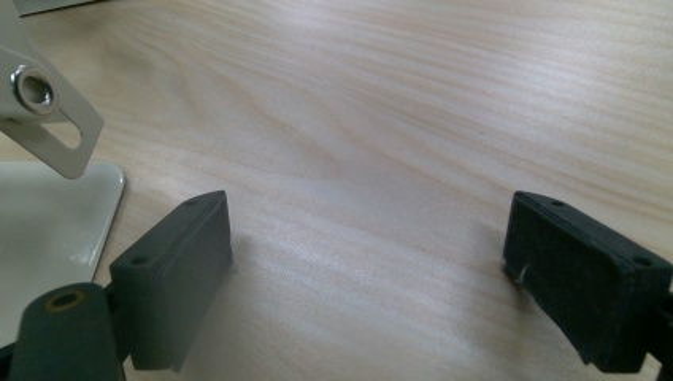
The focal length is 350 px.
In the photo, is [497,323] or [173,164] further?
[173,164]

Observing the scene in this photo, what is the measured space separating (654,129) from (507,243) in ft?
0.281

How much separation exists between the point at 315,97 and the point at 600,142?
0.106 m

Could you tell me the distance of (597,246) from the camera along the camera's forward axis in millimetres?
62

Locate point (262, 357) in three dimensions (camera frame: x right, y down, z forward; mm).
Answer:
(-19, 44, 90)

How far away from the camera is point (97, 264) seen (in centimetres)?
10.2

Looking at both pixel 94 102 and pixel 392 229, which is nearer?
pixel 392 229

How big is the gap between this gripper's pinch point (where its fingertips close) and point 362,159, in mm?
19

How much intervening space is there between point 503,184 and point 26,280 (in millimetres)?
149

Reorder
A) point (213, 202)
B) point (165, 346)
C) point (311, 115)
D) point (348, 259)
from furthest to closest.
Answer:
point (311, 115) > point (348, 259) > point (213, 202) > point (165, 346)

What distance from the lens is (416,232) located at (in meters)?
0.107

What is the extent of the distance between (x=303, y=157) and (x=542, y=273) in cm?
7.8

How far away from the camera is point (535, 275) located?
7.9 centimetres

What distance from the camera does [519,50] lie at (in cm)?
14.6

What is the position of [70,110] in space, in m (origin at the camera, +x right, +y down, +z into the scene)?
(-0.047, -0.014, 0.060)

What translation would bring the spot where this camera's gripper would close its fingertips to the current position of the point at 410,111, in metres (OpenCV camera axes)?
(0.019, -0.036, 0.017)

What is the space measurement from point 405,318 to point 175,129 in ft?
0.335

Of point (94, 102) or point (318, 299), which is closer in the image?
point (318, 299)

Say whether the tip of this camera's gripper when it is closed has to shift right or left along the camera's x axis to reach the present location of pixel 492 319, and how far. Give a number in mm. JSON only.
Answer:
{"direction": "right", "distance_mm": 34}

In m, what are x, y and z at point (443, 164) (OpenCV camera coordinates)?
(0.037, -0.009, 0.119)

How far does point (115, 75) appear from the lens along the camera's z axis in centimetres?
13.9

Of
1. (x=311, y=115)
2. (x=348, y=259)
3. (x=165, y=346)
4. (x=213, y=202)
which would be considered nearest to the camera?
(x=165, y=346)

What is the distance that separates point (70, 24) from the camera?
0.155 m

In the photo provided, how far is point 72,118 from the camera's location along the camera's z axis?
2.41 inches

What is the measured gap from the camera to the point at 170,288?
61 mm

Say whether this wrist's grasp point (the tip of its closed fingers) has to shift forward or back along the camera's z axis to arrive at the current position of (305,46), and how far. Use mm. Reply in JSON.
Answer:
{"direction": "forward", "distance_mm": 35}

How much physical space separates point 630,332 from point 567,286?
12 millimetres
